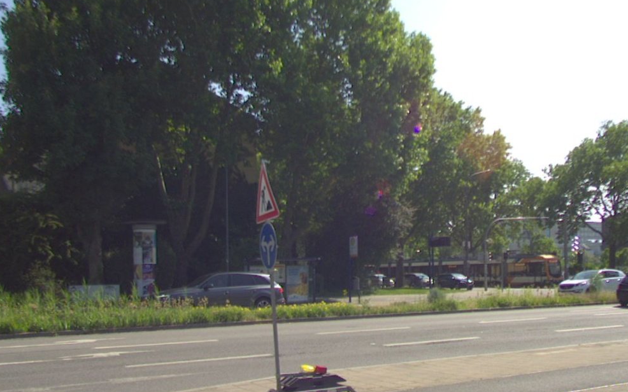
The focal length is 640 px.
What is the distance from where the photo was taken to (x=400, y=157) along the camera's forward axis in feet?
125

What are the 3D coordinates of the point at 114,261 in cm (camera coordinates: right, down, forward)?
(-1129, 366, 3625)

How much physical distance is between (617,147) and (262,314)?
6598 centimetres

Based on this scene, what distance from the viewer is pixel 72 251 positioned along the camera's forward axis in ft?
124

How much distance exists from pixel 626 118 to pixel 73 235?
66561mm

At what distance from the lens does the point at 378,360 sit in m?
11.2

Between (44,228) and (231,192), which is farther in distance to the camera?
(231,192)

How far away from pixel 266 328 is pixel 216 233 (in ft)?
87.1

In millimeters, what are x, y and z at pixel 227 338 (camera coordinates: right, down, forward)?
(-2165, 3478, 15754)

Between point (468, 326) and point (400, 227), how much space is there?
27.2 meters

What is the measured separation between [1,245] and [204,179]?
13.7 meters

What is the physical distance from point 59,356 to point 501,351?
344 inches

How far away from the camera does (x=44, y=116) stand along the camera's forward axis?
29984mm

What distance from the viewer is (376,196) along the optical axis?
46306 millimetres

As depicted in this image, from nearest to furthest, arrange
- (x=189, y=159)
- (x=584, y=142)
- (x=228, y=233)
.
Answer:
(x=189, y=159) < (x=228, y=233) < (x=584, y=142)

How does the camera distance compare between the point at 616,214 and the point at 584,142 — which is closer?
the point at 616,214

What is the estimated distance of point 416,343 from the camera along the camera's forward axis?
1432cm

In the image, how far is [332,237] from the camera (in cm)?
4363

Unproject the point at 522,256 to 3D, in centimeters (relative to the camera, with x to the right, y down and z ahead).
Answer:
(2177, 613, 6550)

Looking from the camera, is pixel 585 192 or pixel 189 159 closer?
pixel 189 159

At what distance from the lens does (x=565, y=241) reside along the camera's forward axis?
64.3 metres

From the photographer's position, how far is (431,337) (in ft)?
50.8

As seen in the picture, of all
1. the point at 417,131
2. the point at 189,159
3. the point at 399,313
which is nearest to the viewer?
the point at 399,313
